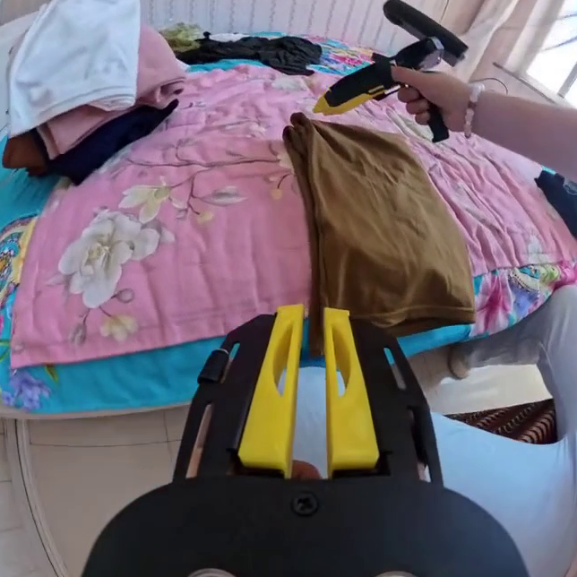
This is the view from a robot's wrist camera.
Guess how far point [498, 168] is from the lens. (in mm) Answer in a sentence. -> The distance from the camera to point [498, 168] comes out to 535 mm.
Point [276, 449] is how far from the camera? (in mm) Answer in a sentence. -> Seen from the camera, point [276, 449] lies at a depth of 60 mm.
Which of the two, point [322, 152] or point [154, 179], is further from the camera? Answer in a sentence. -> Of the pair point [322, 152] and point [154, 179], the one farther out is point [322, 152].
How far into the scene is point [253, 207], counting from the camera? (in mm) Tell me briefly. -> The distance from the camera to point [253, 207] is 329 mm.
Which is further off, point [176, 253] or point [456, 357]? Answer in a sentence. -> Checking point [176, 253] against point [456, 357], the farther from the camera turns out to be point [456, 357].
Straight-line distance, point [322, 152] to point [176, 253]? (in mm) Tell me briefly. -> The distance of point [322, 152] from point [176, 253] is about 282 mm.
